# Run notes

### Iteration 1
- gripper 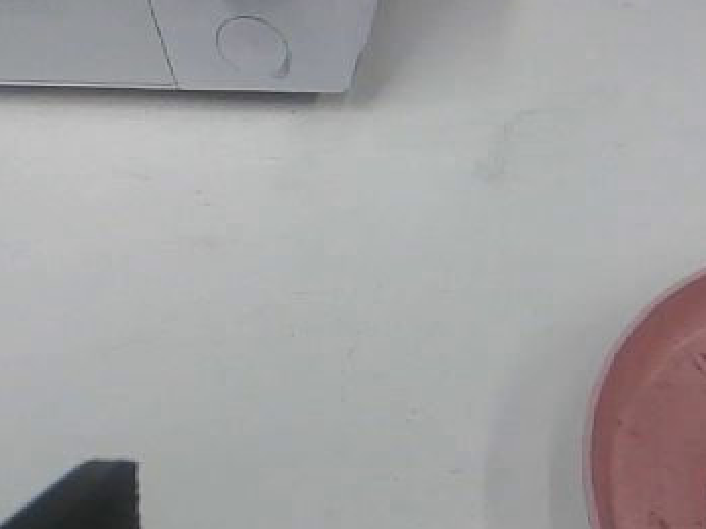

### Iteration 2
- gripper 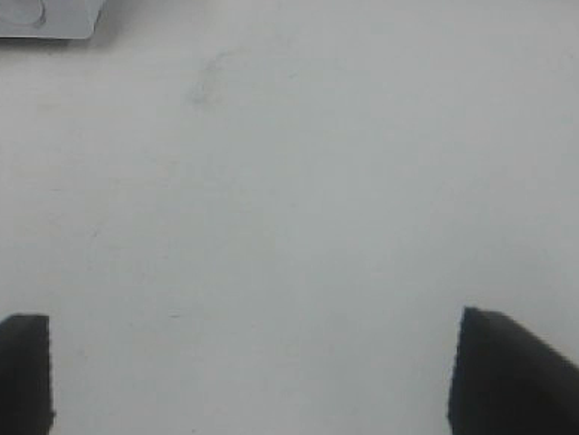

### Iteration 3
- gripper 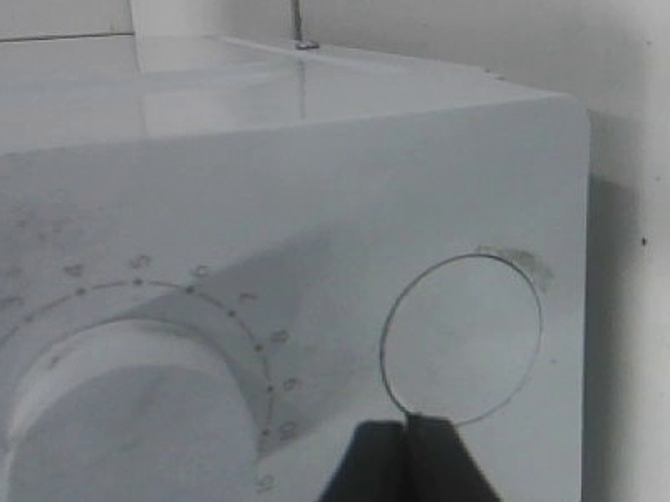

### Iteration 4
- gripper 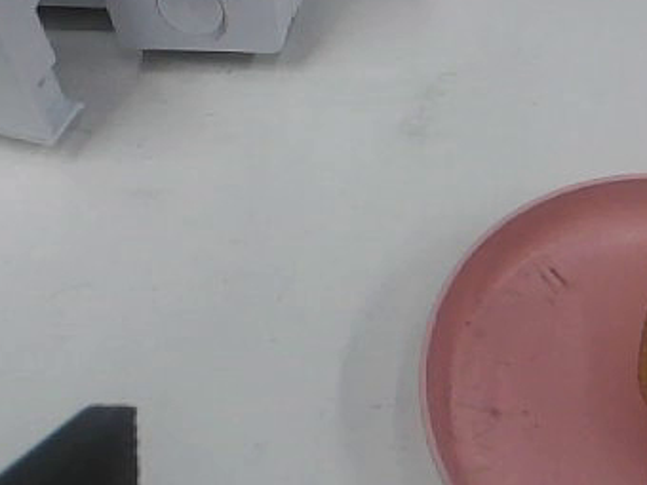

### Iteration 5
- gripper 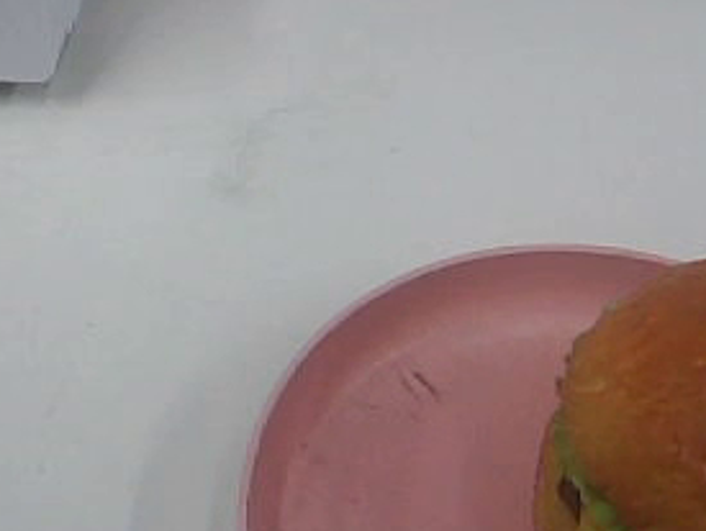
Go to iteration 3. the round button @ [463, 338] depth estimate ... 6.3 in.
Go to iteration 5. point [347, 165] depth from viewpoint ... 20.2 in.
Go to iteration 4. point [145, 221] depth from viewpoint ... 18.8 in.
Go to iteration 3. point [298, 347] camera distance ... 5.9 in.
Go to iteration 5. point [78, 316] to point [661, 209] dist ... 8.8 in.
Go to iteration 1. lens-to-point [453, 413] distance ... 16.3 in.
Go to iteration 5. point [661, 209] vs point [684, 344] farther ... Point [661, 209].
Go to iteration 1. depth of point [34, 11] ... 20.6 in.
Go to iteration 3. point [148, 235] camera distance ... 5.4 in.
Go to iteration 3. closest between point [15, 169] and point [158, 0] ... Point [15, 169].
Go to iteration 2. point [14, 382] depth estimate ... 4.0 in.
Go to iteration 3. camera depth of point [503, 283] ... 6.3 in.
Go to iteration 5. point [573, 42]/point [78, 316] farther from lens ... Point [573, 42].
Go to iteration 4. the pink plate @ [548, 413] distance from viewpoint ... 15.1 in.
